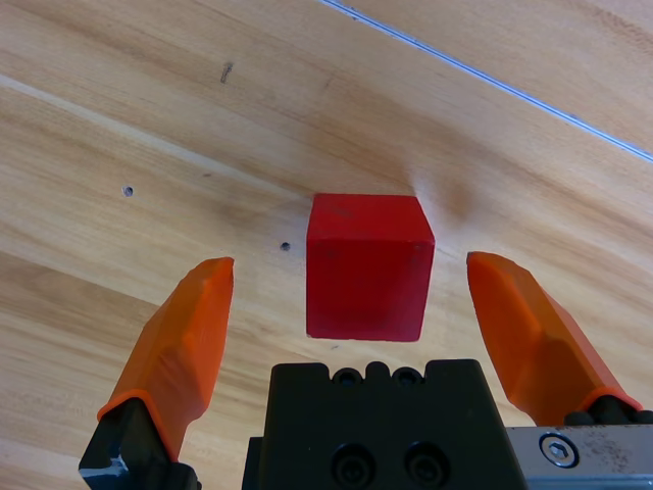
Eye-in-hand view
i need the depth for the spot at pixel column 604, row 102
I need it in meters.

0.139 meters

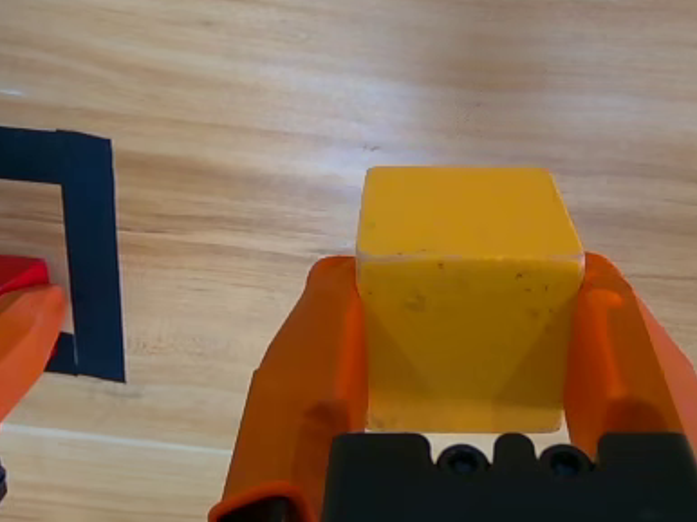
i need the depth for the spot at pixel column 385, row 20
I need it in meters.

0.229 meters

